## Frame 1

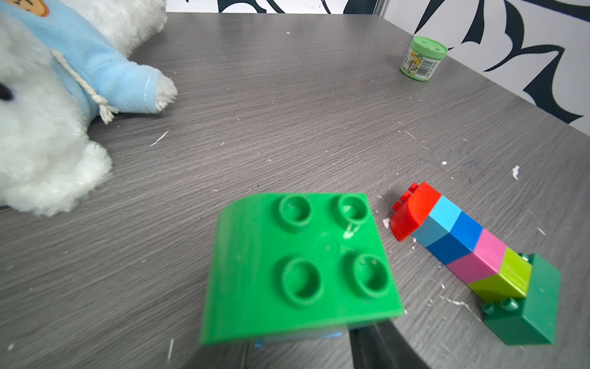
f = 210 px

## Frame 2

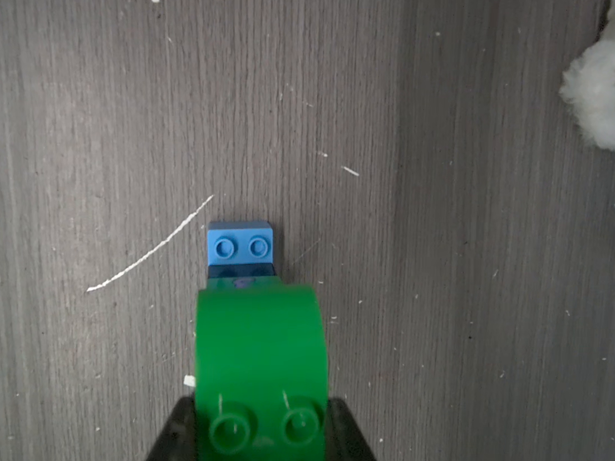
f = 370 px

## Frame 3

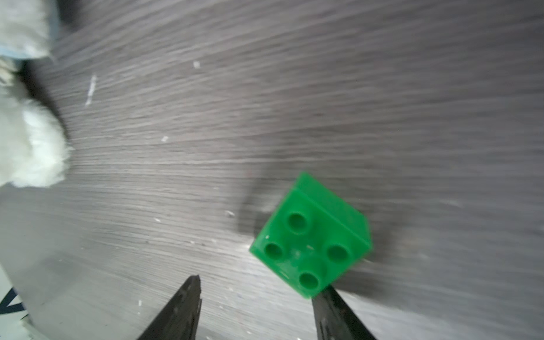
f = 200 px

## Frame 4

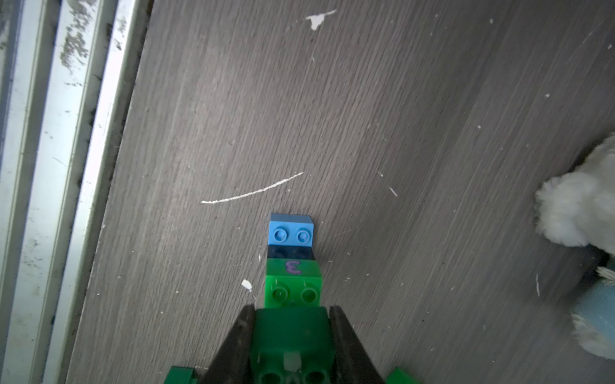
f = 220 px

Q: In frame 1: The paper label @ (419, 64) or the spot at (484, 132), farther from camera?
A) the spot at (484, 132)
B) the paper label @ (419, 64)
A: B
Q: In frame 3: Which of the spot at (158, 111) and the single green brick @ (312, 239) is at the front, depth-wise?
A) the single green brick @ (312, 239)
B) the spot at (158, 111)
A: A
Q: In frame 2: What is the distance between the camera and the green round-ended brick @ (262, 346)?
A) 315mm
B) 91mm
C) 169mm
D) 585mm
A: B
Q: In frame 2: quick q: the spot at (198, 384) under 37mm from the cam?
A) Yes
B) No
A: B
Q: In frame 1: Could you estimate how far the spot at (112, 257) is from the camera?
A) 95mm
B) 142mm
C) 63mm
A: B
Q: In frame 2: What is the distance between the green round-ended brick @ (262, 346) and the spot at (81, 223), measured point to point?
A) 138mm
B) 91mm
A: A
